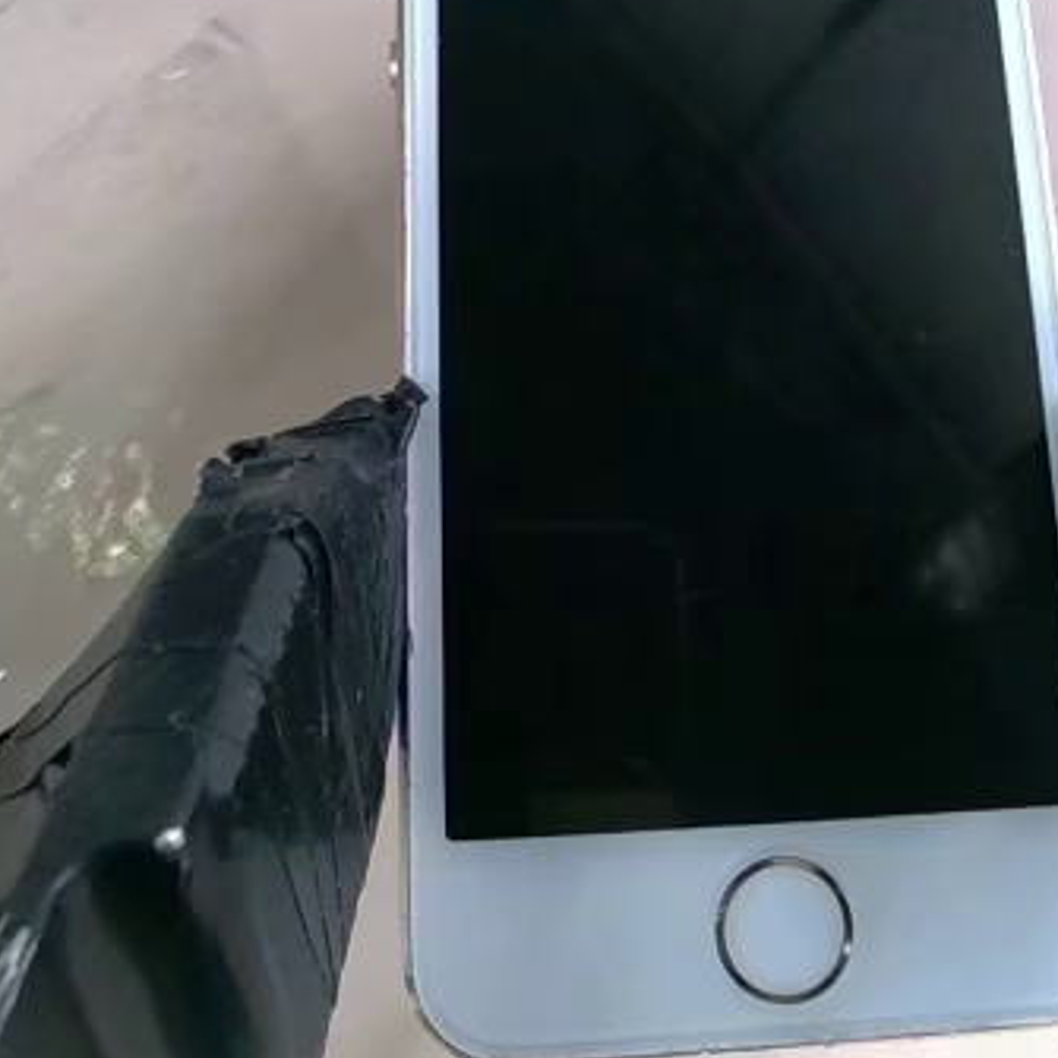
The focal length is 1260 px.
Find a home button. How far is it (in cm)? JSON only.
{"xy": [787, 923], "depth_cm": 9.1}
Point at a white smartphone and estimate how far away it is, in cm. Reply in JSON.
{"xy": [759, 769], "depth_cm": 9.3}
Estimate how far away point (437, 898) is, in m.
0.090
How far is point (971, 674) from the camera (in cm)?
9.5
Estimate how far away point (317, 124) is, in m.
0.135
